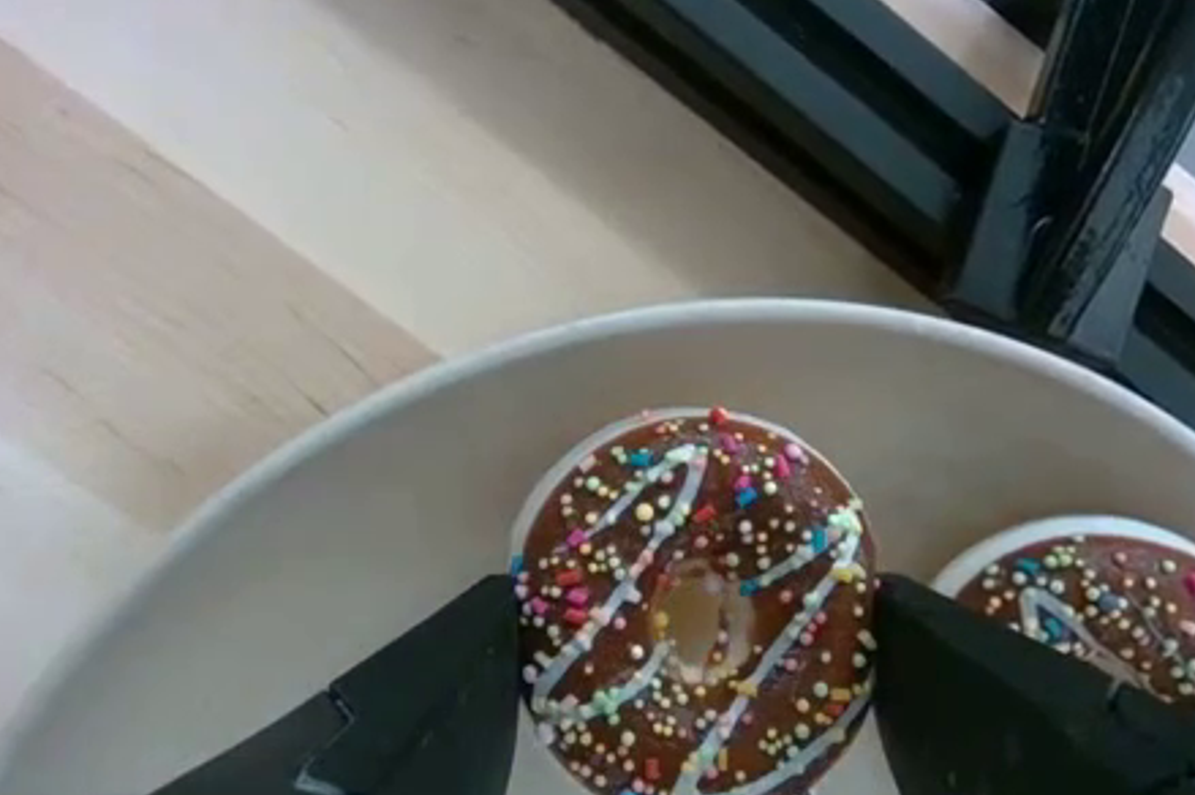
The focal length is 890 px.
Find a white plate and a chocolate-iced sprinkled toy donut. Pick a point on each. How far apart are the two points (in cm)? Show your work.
White plate: at (978, 436), depth ~ 11.3 cm
Chocolate-iced sprinkled toy donut: at (690, 540), depth ~ 9.6 cm
Gap in the image plane ~ 4.0 cm
Depth gap = 11.3 - 9.6 = 1.7 cm
Distance = sqrt(gap in the image plane**2 + depth gap**2) = sqrt(4.0**2 + 1.7**2) = 4.3 cm
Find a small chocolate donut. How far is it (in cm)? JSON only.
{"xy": [1106, 586], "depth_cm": 11.1}
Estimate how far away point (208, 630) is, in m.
0.106
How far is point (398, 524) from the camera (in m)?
0.112
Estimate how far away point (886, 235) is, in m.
0.131
